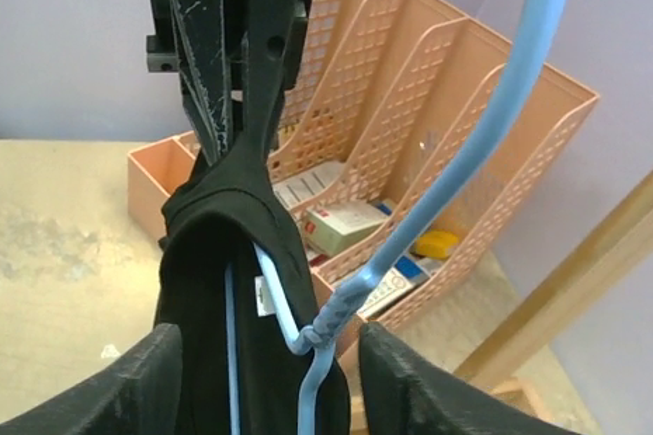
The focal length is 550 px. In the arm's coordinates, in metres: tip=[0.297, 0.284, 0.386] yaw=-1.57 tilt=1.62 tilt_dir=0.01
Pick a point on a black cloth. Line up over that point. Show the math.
Black cloth: at (226, 209)
Going straight down, the gripper lands: below the picture
Offset right in the picture ≈ -0.014 m
Offset up in the picture ≈ 0.045 m
Picture right, in the arm's axes = (cos(yaw), sin(yaw)) = (cos(-1.57), sin(-1.57)) = (0.001, -1.000)
Picture up, in the arm's axes = (-sin(yaw), cos(yaw)) = (1.000, 0.001)
Move = offset right × picture right + offset up × picture up = -0.014 × (0.001, -1.000) + 0.045 × (1.000, 0.001) = (0.045, 0.014) m
Target = tip + move = (0.297, 0.284) + (0.045, 0.014) = (0.342, 0.298) m
Distance to move = √(0.045² + 0.014²) = 0.047 m
Already lined up (within 0.02 m)? 0.047 ≥ 0.02, so no
